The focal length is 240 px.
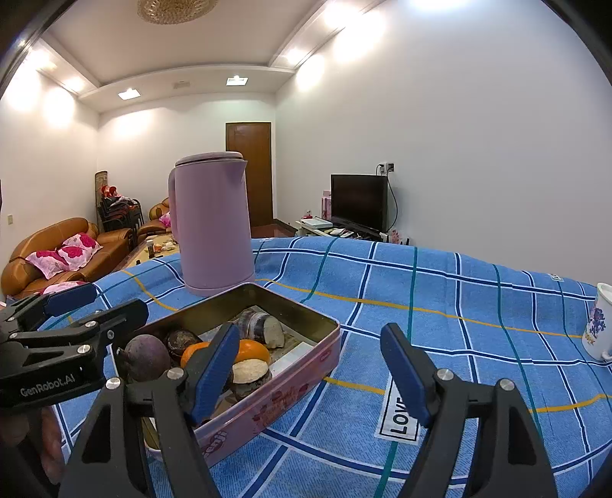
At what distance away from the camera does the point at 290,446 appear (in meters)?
0.138

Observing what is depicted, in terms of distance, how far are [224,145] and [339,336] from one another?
444.8 cm

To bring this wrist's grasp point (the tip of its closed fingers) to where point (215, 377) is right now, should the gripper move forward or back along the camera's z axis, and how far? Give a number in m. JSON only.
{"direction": "back", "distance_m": 0.045}

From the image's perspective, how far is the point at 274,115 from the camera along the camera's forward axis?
3887 millimetres

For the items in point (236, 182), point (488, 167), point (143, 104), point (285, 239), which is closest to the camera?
point (236, 182)

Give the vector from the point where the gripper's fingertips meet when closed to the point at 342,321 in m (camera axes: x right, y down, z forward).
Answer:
(0.043, 0.037, 0.165)

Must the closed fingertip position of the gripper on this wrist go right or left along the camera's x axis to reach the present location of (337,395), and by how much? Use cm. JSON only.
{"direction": "right", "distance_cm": 2.5}

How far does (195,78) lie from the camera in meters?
2.548

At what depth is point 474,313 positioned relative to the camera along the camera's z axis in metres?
0.284

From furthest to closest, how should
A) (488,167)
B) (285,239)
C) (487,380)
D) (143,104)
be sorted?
(143,104) → (488,167) → (285,239) → (487,380)

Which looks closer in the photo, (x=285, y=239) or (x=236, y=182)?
(x=236, y=182)

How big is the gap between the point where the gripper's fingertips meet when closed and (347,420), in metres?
0.102

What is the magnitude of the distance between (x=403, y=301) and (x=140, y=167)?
4569 millimetres

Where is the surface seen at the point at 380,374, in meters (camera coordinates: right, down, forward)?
(0.071, 0.109, 0.207)

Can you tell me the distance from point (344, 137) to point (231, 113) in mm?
2731

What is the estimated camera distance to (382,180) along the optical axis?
1631 mm

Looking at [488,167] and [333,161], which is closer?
[488,167]

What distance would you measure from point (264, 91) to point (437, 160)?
3.915m

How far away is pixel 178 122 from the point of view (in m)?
3.188

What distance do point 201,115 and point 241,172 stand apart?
4.355m

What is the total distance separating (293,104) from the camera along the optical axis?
309.9 cm

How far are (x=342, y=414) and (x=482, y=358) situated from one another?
175 millimetres

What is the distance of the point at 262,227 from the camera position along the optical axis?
4.354 m

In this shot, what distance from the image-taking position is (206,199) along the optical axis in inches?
12.59

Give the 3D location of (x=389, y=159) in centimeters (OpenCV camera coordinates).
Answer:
(65.4, -84.3, 168.5)

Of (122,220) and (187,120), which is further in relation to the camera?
(187,120)

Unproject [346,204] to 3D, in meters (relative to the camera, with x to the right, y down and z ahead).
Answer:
(0.352, -0.550, 2.104)
